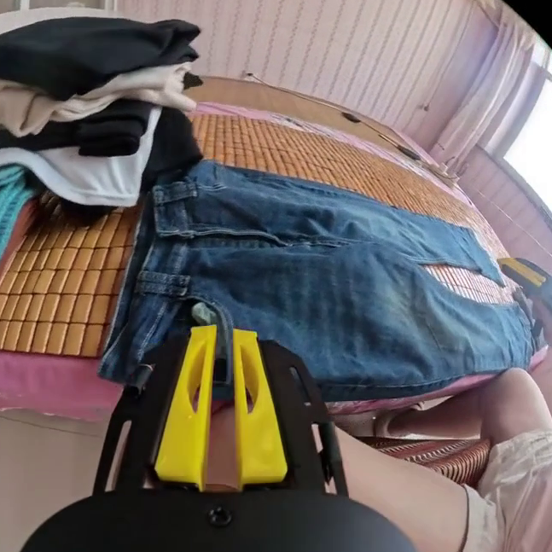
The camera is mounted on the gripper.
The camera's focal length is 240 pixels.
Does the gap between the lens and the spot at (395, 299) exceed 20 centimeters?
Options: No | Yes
Yes
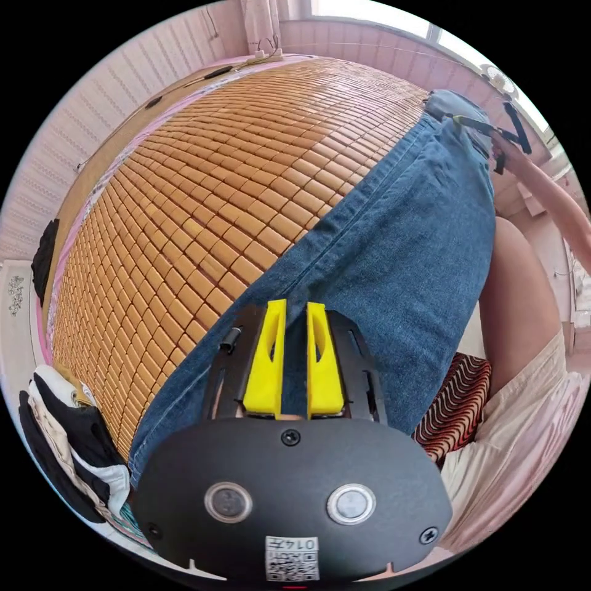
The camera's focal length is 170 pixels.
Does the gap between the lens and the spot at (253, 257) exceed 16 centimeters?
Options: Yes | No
Yes
